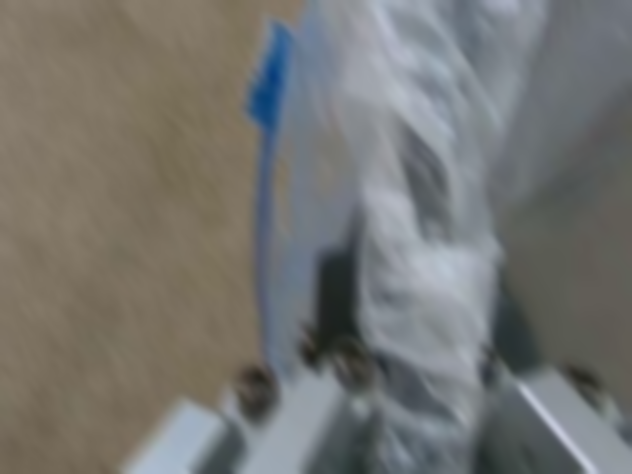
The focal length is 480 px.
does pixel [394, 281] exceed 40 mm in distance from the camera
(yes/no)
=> Yes.
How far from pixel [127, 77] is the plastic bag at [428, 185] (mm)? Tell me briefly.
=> Estimated: 476 mm.
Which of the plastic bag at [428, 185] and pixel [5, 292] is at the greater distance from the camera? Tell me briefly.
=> Pixel [5, 292] is further away.
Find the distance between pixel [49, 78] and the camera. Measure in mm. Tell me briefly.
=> About 495 mm.
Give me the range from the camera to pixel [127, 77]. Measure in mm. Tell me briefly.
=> It's 507 mm away.
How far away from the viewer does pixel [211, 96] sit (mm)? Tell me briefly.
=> Maybe 512 mm.
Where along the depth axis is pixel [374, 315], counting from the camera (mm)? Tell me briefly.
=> Looks like 97 mm.
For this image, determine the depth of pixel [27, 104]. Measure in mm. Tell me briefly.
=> The camera is 482 mm from pixel [27, 104].
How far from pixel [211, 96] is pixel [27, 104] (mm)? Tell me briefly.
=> About 177 mm apart.
